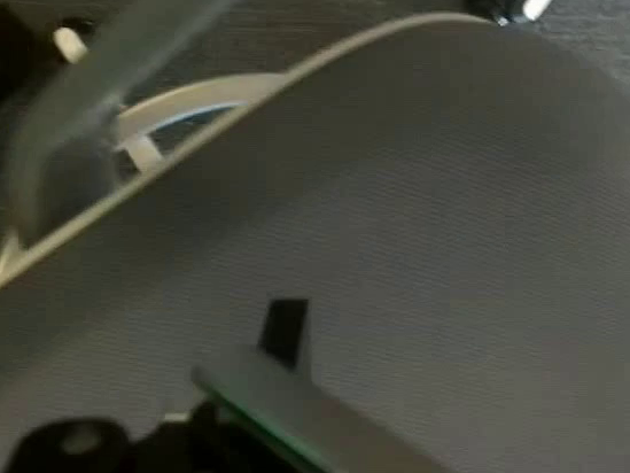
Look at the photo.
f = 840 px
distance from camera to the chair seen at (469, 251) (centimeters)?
Close to 29.2 cm.

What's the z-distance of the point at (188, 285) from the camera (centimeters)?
It's about 27.2 cm away.

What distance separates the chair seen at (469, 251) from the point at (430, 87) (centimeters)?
Around 5.9 cm.

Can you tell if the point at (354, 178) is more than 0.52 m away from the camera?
No.

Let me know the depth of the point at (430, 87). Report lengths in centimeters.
29.1 cm from the camera.

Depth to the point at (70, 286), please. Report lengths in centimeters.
It's roughly 26.9 cm from the lens.

